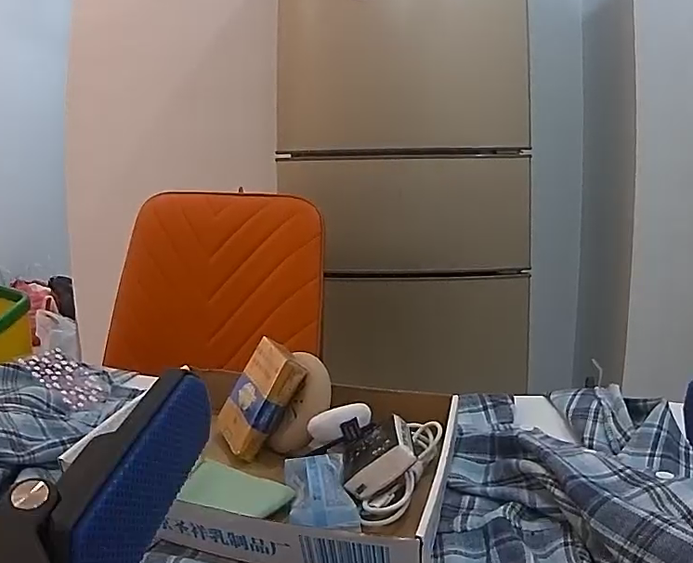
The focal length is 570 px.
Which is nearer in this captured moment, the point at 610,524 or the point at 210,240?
the point at 610,524

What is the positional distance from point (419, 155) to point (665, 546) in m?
0.946

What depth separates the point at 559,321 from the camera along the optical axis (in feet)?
5.424

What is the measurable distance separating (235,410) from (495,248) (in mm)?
801

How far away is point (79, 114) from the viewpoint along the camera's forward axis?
1730 mm

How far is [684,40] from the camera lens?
1022 millimetres

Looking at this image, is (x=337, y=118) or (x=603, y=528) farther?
(x=337, y=118)

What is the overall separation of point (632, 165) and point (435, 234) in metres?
0.473

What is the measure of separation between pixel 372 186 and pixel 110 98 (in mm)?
1095

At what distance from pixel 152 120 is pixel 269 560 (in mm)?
1641

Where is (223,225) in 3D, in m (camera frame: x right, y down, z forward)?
(-0.175, -0.075, 0.793)

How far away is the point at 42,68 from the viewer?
302.6 centimetres

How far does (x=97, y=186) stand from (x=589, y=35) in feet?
5.290

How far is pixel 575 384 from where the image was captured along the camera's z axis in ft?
5.384

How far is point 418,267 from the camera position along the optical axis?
45.18 inches

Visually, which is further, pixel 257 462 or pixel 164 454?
pixel 257 462

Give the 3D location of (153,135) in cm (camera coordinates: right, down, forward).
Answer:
(-62.4, -44.0, 170.1)

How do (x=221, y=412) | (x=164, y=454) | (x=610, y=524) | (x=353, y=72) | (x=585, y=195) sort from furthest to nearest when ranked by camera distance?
(x=585, y=195), (x=353, y=72), (x=221, y=412), (x=610, y=524), (x=164, y=454)

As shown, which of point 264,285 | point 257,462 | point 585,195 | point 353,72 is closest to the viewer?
point 257,462

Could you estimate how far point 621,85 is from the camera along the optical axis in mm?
1158

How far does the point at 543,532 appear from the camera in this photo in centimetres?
31.8

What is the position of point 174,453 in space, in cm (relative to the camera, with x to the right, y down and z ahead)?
(-3.3, 3.3, 10.1)

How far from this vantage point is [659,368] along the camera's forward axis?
119.3 cm
